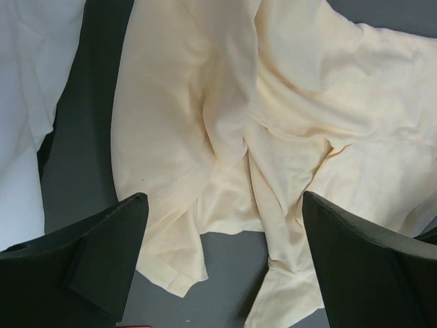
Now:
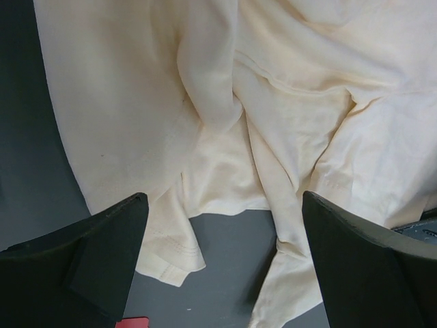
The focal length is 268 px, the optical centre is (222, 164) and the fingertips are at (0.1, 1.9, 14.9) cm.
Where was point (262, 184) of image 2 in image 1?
[258, 209]
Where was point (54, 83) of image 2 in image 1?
[115, 124]
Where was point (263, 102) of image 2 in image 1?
[262, 145]
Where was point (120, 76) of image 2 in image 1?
[163, 122]
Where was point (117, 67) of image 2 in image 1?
[161, 117]
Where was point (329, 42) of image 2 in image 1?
[313, 103]
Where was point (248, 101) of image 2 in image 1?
[251, 143]
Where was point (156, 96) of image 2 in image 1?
[186, 138]
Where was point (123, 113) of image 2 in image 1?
[161, 149]
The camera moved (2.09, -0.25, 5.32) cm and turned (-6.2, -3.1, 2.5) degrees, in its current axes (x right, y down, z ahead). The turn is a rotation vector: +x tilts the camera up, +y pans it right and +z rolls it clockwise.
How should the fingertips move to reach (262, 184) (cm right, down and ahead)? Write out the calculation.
In image 1: (258, 209)
Lens distortion: small
With the camera's turn undone = (258, 209) rotated by (6.2, 3.1, -2.5) degrees = (274, 178)
Disparity in x = 274 − 262 = 12 px
Pixels from centre = 274 − 222 = 52 px
Depth = (focal length × move right − pixels from centre × move ahead) ÷ disparity = (268 × 2.09 − 52 × 5.32) ÷ 12 = (560.12 − 276.64) ÷ 12 = 283.48 ÷ 12 = 23.6 cm
Right of the camera = (x − centre x) × depth ÷ focal length = (262 − 222) × 23.6 ÷ 268 = 3.5 cm
Down from the camera = (y − centre y) × depth ÷ focal length = (184 − 164) × 23.6 ÷ 268 = 1.8 cm
Offset = (right, down, depth) − fingertips = (3.5, 1.8, 23.6) − (0.1, 1.9, 14.9) = (3.4, -0.1, 8.7) cm
Would the fingertips close on that exact spot? no
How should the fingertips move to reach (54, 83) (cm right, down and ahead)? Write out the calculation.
In image 1: (115, 124)
Lens distortion: small
With the camera's turn undone = (115, 124) rotated by (6.2, 3.1, -2.5) degrees = (127, 99)
Disparity in x = 127 − 54 = 73 px
Pixels from centre = 127 − 222 = -95 px
Depth = (focal length × move right − pixels from centre × move ahead) ÷ disparity = (268 × 2.09 − (-95) × 5.32) ÷ 73 = (560.12 − (-505.4)) ÷ 73 = 1065.52 ÷ 73 = 14.6 cm
Right of the camera ≈ -9.3 cm
Down from the camera ≈ -4.5 cm
Offset = (right, down, depth) − fingertips = (-9.3, -4.5, 14.6) − (0.1, 1.9, 14.9) = (-9.4, -6.4, -0.3) cm
Would the fingertips close on that exact spot? no
